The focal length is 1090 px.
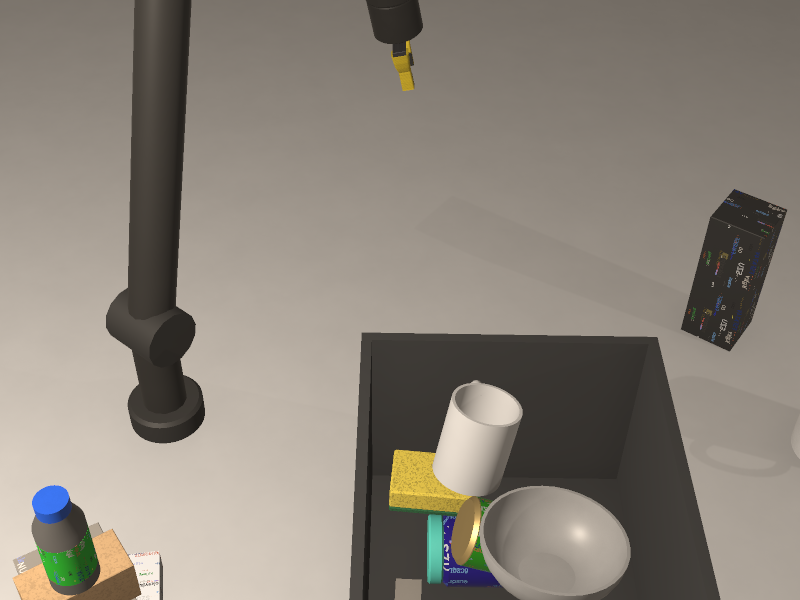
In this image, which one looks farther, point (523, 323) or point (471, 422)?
point (523, 323)

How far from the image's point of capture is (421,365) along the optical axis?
111.6 centimetres

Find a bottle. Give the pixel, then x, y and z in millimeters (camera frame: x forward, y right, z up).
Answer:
(64, 541), at (912, -282, -203)

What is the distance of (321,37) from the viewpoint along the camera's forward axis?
6.504 feet

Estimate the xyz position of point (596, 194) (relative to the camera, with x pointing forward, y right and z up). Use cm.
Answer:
(164.3, 29.7, 16.0)

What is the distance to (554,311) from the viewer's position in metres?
1.450

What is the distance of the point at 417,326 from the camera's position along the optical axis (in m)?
1.424

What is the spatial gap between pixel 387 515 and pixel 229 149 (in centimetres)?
74.9

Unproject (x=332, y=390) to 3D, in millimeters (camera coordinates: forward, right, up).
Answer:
(1338, -83, -112)

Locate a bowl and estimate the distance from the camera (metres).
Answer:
(553, 545), 1.007 metres

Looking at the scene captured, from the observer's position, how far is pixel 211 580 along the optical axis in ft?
3.729

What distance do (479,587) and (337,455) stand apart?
0.803 feet

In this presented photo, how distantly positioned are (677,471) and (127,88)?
123.5 cm

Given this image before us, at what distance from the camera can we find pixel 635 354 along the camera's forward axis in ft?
3.619

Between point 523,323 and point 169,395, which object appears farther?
point 523,323

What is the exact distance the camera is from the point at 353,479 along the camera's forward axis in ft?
4.059

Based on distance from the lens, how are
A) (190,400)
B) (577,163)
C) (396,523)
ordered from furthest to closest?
1. (577,163)
2. (190,400)
3. (396,523)

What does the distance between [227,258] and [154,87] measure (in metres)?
0.518

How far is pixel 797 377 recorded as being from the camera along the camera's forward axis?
136.6 centimetres
